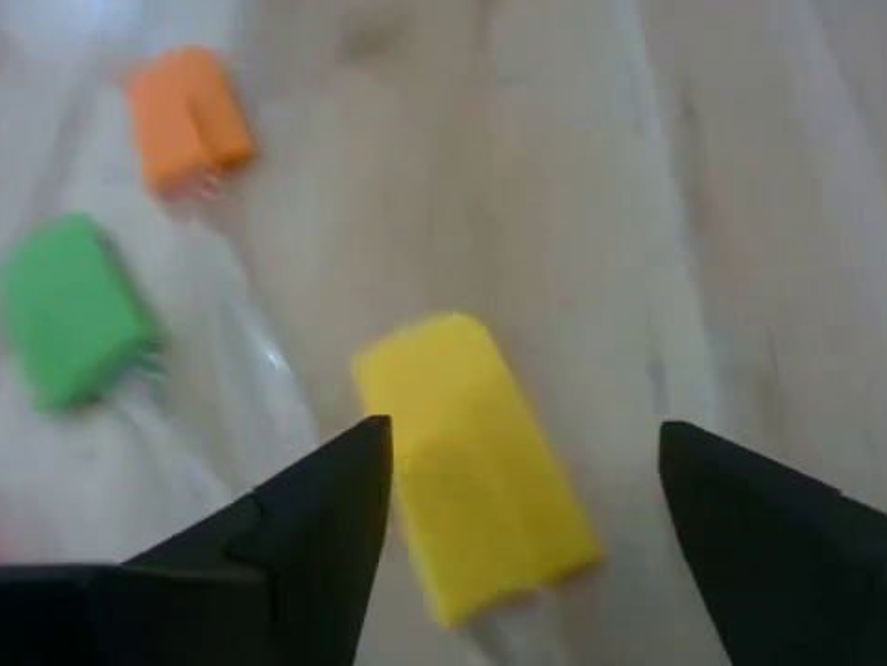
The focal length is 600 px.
Query: To correct an aim that landed on the green block at (72, 308) when the yellow block at (472, 465) was the target, which way in the image should it move, left or right? Return JSON.
Result: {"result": "right"}
Query: When the green block at (72, 308) is spotted after the yellow block at (472, 465) during a straight side-to-side glance across the photo, toward which side, right or left, is the glance moving? Return JSON.
Result: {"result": "left"}
